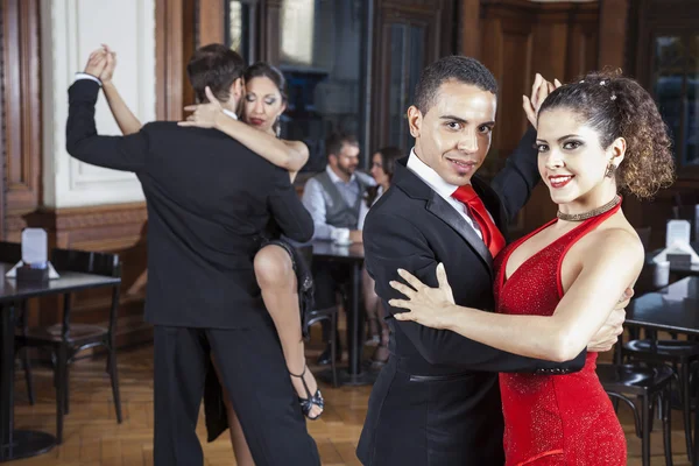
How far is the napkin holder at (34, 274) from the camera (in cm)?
412.5
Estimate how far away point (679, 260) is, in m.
4.674
